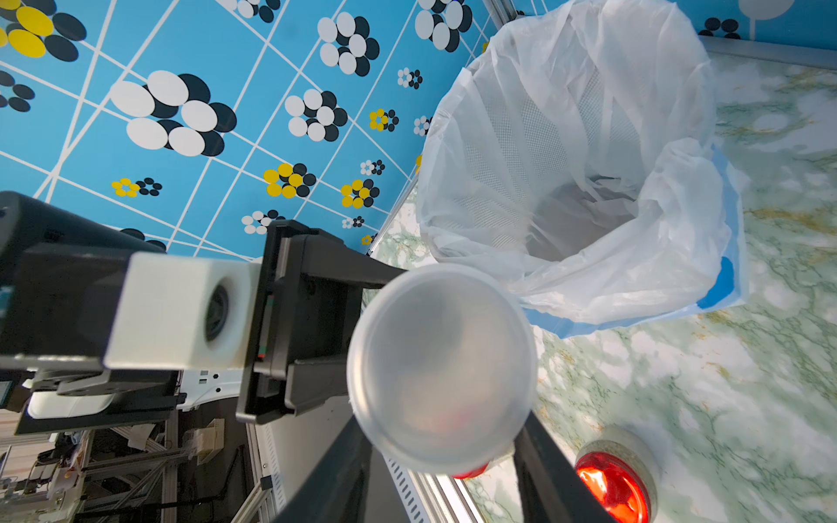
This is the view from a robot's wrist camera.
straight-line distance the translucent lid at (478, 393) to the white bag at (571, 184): 44 centimetres
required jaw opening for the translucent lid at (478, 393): 5 centimetres
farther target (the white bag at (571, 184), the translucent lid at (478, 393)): The white bag
